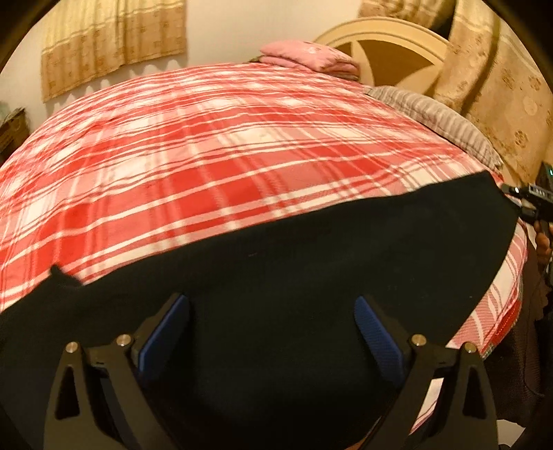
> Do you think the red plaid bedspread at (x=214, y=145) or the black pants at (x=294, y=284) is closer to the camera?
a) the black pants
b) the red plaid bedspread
a) the black pants
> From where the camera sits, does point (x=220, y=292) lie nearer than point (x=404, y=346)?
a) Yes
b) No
b) No
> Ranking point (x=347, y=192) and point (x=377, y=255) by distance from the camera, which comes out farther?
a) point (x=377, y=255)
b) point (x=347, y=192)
b) point (x=347, y=192)
